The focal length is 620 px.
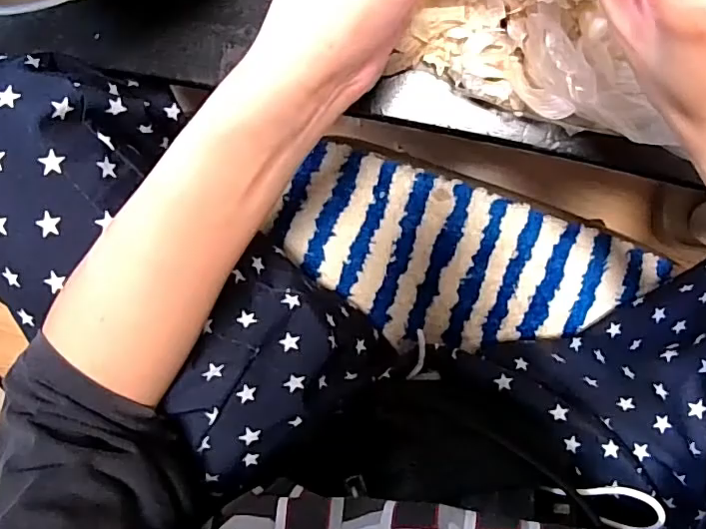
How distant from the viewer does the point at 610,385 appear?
1.353 ft

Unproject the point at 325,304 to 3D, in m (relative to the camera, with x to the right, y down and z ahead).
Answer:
(-0.019, 0.027, 0.428)

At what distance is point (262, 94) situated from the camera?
0.20m

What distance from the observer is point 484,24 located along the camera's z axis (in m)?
0.29

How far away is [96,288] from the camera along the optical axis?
25.7 centimetres

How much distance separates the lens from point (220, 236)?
0.25m

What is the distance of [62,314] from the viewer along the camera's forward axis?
27.1cm

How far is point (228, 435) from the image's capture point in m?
0.37

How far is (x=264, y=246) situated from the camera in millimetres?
416

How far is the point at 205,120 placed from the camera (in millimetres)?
217

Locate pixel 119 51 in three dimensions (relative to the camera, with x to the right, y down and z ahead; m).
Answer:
(-0.142, -0.127, 0.334)
